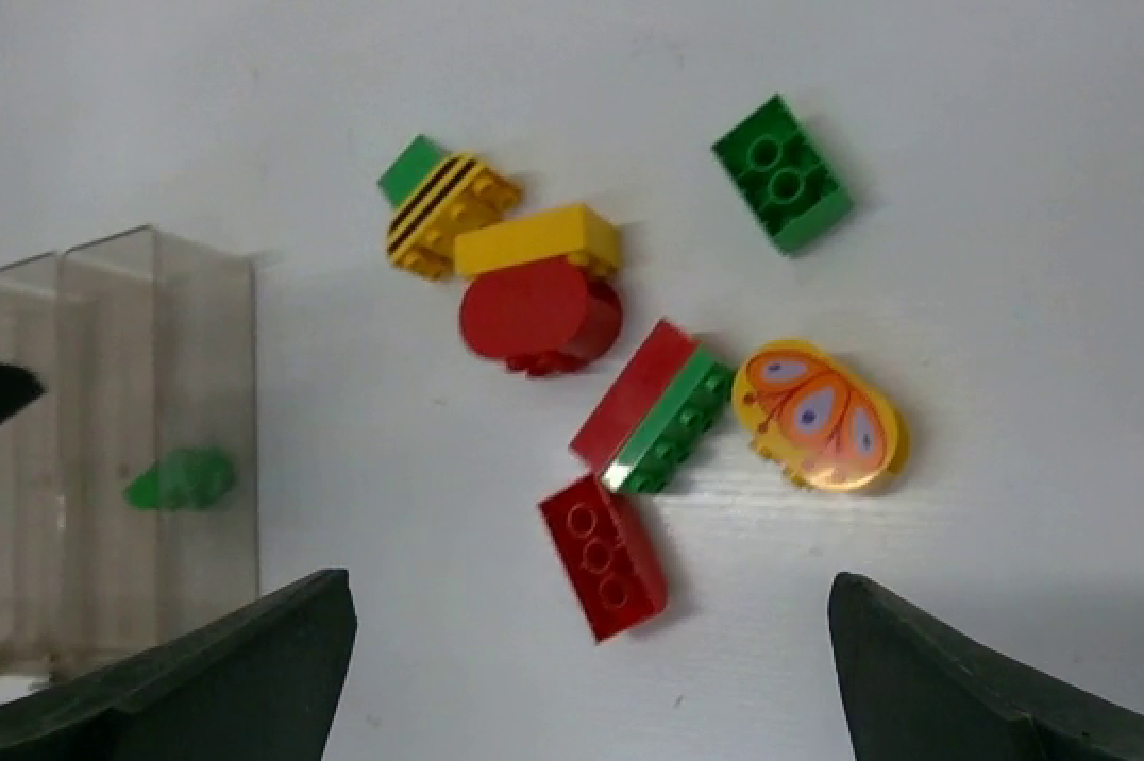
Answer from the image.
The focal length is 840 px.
> Taking the yellow brick located at (570,232) as the reference point, is the green lego brick located at (768,154) to the right or to the left in the picture?
right
> Looking at this image, is the green lego brick located at (768,154) too wide for a gripper whose fingers open to 1 cm? Yes or no?
Yes.
